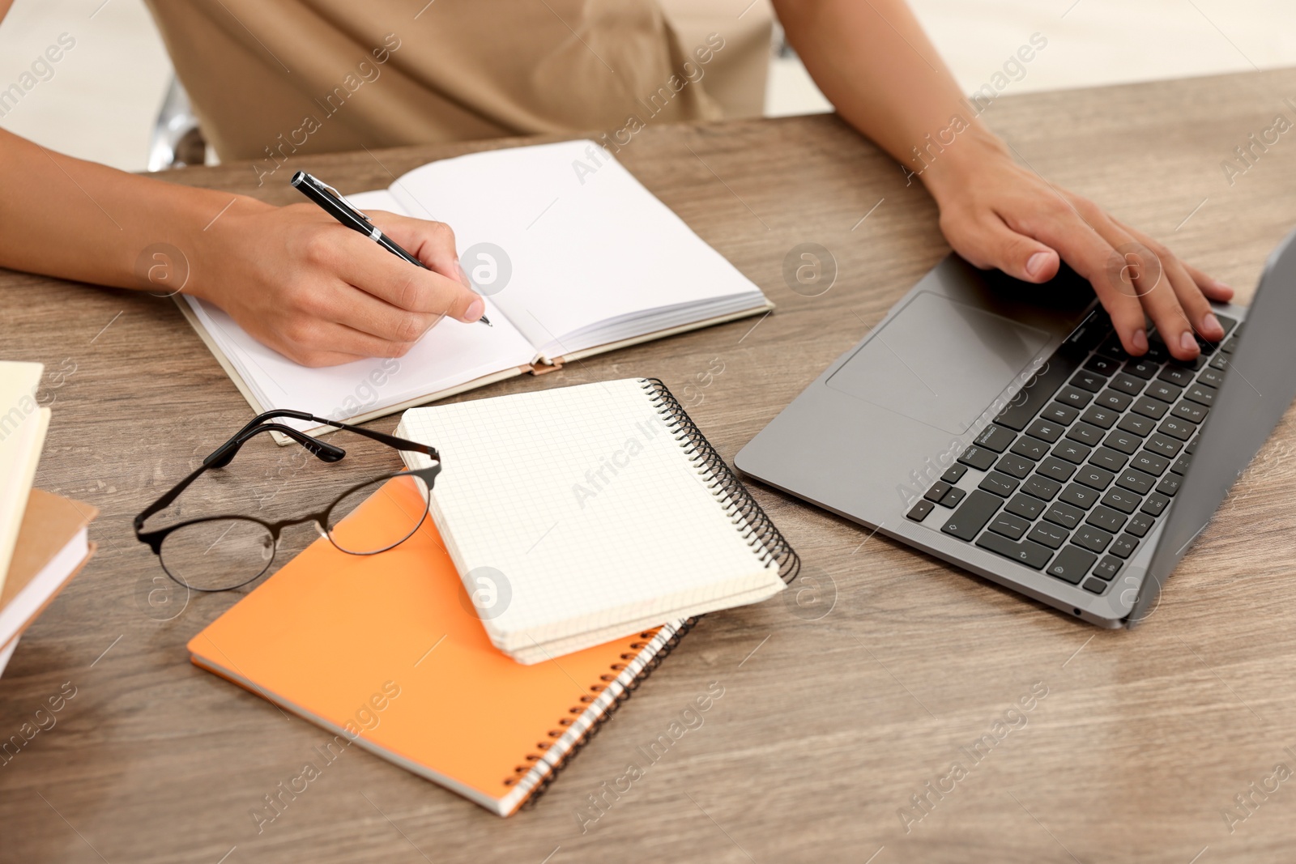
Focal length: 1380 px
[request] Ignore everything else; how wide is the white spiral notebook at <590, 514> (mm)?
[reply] Approx. 126mm
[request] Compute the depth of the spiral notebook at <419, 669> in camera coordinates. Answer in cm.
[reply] Approx. 56.6cm
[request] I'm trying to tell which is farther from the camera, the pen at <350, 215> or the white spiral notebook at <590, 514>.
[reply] The pen
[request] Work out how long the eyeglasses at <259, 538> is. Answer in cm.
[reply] Approx. 13.5cm
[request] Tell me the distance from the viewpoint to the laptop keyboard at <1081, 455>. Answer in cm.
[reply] Approx. 68.1cm
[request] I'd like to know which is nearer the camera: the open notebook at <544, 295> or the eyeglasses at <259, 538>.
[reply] The eyeglasses
